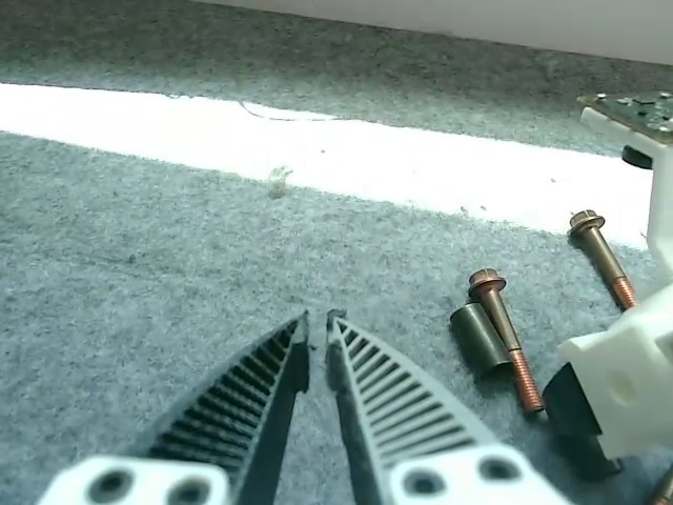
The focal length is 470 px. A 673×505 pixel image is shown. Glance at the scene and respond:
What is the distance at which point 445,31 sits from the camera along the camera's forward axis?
0.43 m

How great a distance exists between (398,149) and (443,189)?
0.05m

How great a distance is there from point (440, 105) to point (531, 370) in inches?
8.45

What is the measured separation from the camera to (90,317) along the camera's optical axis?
0.24 m

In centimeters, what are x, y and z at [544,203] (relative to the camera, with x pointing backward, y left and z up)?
(-30.9, -13.5, 3.1)

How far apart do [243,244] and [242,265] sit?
0.049 ft

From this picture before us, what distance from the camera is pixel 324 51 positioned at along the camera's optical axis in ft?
1.31

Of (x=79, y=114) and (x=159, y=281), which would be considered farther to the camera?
(x=79, y=114)

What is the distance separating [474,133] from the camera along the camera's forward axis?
348 millimetres

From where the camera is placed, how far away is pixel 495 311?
0.24m

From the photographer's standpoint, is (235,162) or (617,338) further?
(235,162)

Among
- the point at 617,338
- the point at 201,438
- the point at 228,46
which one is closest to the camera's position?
the point at 201,438

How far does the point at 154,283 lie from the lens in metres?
0.25

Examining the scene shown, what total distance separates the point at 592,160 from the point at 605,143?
0.03 m

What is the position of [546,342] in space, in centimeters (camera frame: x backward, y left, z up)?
(-24.7, -10.9, -4.7)

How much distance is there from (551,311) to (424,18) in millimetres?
292

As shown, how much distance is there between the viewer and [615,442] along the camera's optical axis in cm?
15.0

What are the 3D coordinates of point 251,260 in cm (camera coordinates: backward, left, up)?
(-26.7, 4.8, -0.5)

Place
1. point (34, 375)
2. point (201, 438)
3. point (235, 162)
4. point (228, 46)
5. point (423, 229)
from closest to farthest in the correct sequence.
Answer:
1. point (201, 438)
2. point (34, 375)
3. point (423, 229)
4. point (235, 162)
5. point (228, 46)

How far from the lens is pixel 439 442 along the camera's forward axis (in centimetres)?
8.3

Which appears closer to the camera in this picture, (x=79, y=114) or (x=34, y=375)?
(x=34, y=375)

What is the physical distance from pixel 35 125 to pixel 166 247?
14.8cm

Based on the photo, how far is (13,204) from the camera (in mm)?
281
